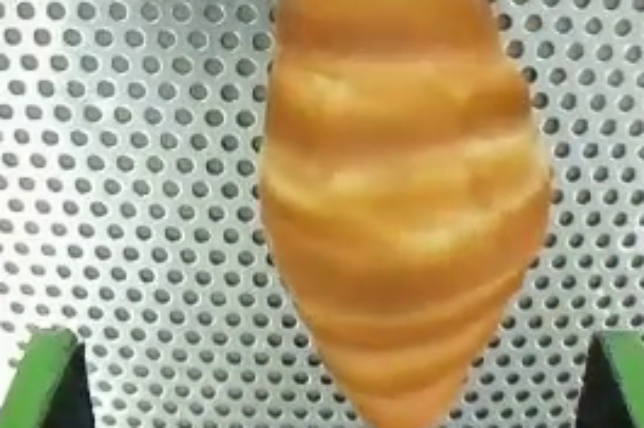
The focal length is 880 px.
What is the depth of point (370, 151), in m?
0.185
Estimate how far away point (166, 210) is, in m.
0.235
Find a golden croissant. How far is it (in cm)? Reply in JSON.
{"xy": [407, 169], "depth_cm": 18.5}
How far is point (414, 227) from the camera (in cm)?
18.6
